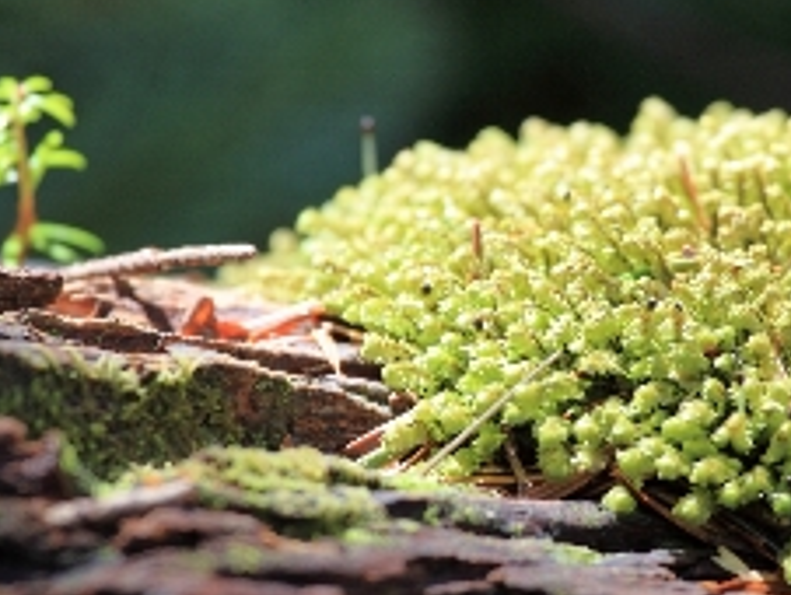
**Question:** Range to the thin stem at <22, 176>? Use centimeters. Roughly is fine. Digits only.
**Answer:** 31

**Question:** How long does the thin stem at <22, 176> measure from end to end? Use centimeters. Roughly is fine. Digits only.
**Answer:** 2

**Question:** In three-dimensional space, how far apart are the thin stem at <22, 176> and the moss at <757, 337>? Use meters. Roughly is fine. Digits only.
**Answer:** 0.10

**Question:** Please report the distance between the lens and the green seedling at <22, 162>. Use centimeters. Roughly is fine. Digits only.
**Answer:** 31

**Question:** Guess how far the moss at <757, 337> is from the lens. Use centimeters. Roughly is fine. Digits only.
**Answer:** 28

